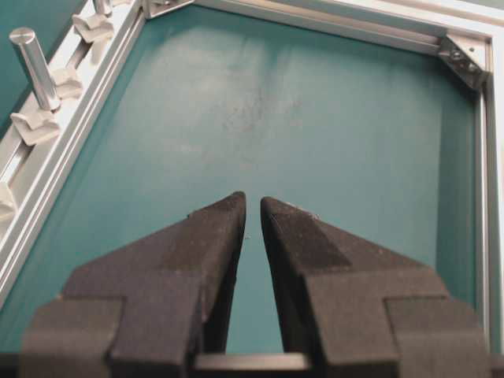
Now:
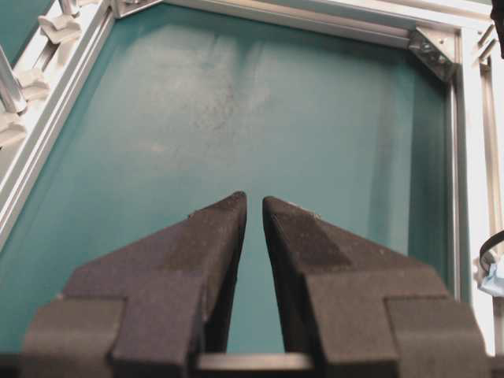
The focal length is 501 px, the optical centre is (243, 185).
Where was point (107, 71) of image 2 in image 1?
[137, 71]
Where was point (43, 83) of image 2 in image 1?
[77, 81]
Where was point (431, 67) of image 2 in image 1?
[461, 74]
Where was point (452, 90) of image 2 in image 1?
[482, 97]
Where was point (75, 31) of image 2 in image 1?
[108, 30]
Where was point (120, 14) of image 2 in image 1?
[151, 15]
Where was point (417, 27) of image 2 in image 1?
[448, 35]
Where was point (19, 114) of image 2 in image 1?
[53, 112]
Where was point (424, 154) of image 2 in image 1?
[453, 162]
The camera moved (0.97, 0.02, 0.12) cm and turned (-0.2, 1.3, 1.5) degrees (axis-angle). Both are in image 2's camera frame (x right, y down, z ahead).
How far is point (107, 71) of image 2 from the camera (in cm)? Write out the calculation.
Same point in image 1: (137, 71)
Lens distortion: small
Corrected for the turn = (137, 71) rotated by (0.2, -1.3, -1.5) degrees = (122, 72)
Parallax in x = 122 - 107 = 15 px
Pixels from centre = 122 - 243 = -121 px
Depth = (focal length · move right - pixels from centre · move ahead) / parallax = (501 · 0.97 - (-121) · 0.12) / 15 = (485.97 - (-14.52)) / 15 = 500.49 / 15 = 33.4 cm
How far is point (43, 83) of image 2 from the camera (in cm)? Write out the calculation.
Same point in image 1: (77, 81)
Lens distortion: small
Corrected for the turn = (77, 81) rotated by (0.2, -1.3, -1.5) degrees = (61, 83)
Parallax in x = 61 - 43 = 18 px
Pixels from centre = 61 - 243 = -182 px
Depth = (focal length · move right - pixels from centre · move ahead) / parallax = (501 · 0.97 - (-182) · 0.12) / 18 = (485.97 - (-21.84)) / 18 = 507.81 / 18 = 28.2 cm
